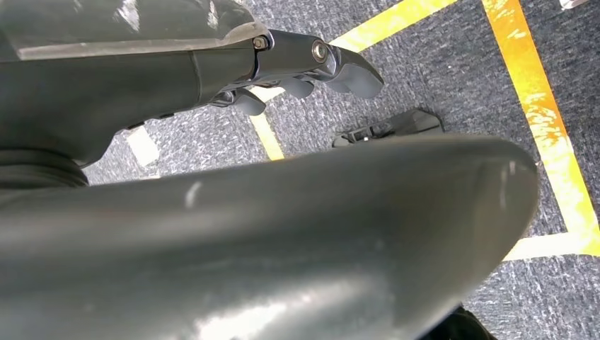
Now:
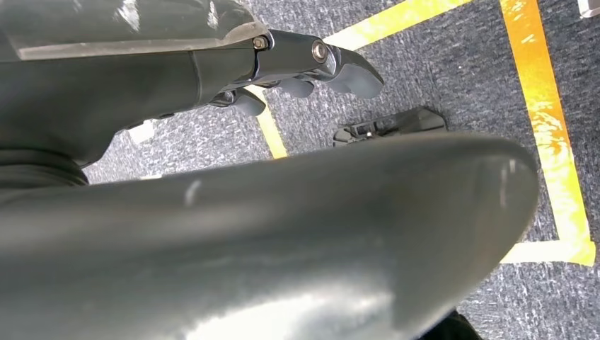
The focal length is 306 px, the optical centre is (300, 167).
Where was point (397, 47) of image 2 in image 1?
[387, 53]
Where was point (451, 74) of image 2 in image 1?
[442, 74]
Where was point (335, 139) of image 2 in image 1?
[333, 146]
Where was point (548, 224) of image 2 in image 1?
[555, 217]
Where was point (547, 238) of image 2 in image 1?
[555, 231]
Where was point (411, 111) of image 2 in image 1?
[406, 114]
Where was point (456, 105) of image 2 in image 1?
[450, 104]
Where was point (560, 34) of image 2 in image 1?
[544, 27]
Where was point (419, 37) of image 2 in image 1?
[407, 41]
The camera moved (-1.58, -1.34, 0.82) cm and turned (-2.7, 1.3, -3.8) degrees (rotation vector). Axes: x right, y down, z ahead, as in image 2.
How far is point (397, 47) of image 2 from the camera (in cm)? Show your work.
Same point in image 1: (387, 53)
Lens distortion: small
With the camera's turn undone = (387, 53) rotated by (2.7, -1.3, 3.8) degrees = (389, 43)
Shift in x = 389 − 397 = -8 px, too small to triangulate
Depth by eye ≈ 64.9 cm
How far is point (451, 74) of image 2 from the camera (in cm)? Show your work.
Same point in image 1: (442, 74)
Lens distortion: small
With the camera's turn undone = (442, 74) rotated by (2.7, -1.3, 3.8) degrees = (442, 69)
Shift in x = 442 − 451 = -9 px, too small to triangulate
Depth by eye ≈ 62.2 cm
